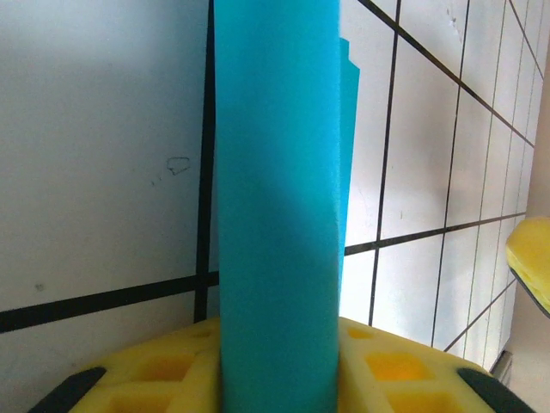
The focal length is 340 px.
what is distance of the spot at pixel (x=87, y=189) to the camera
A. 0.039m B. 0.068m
B
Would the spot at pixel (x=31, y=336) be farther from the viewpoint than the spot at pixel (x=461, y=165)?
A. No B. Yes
A
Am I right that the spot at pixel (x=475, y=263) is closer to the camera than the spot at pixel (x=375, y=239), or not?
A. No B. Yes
A
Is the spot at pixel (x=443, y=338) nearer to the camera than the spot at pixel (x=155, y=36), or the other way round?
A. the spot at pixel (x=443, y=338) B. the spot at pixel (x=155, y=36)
B
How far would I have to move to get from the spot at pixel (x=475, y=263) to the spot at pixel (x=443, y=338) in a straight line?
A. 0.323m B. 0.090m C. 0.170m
B
